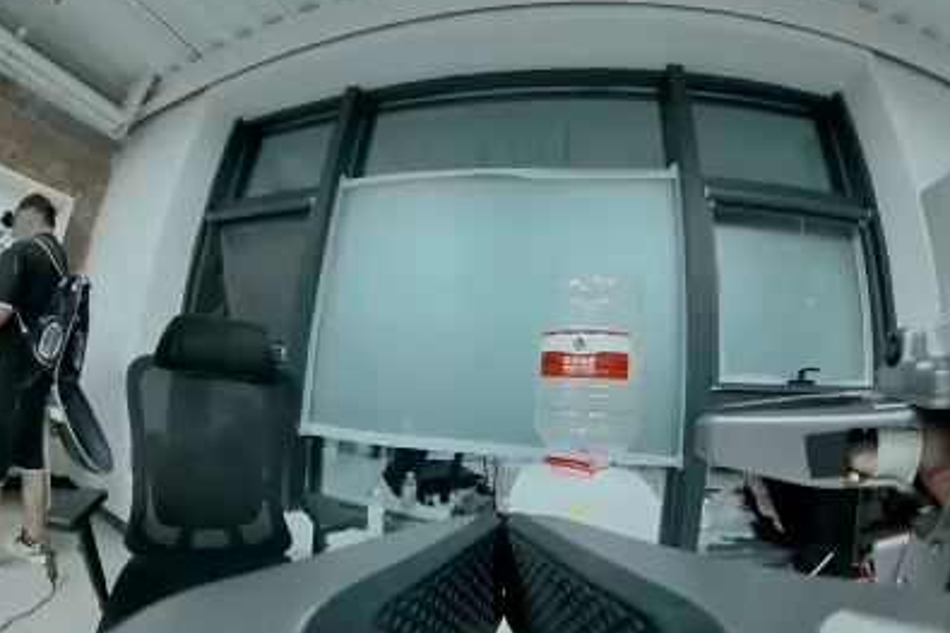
Q: Before I pick it up, is the bottle near (592,340) wider than 10 centimetres?
A: yes
Q: The bottle near (592,340): how long in centimetres? A rough figure will do. Leave out the unit.
A: 40
